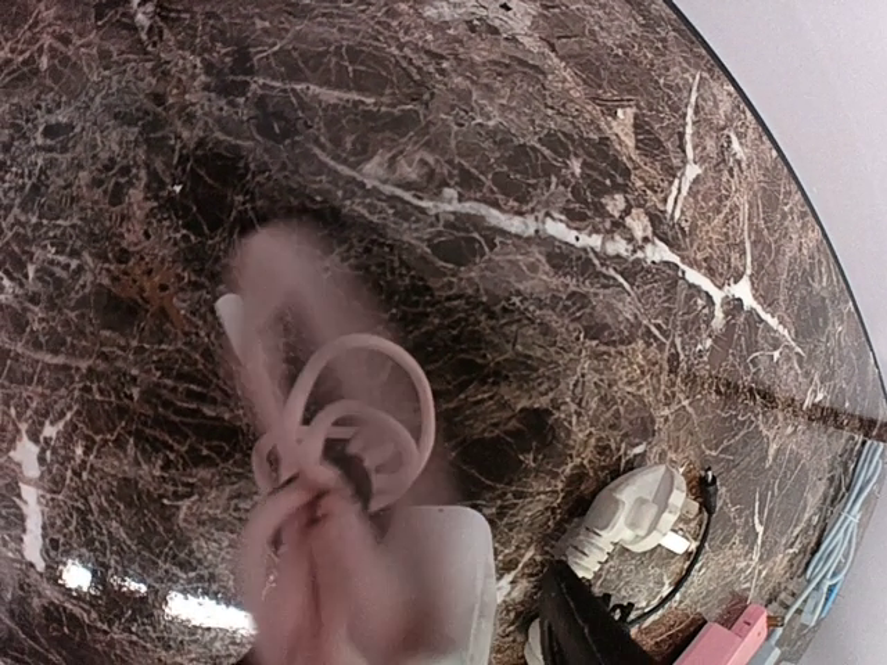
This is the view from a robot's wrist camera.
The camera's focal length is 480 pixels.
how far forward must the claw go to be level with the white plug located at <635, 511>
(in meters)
0.045m

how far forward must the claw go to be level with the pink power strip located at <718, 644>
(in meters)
0.054m

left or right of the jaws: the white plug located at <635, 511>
Right

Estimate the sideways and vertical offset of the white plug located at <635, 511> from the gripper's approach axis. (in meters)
Right 0.067m and down 0.027m

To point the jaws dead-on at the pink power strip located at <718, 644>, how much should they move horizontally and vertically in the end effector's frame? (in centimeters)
Right 17.4cm and down 17.3cm

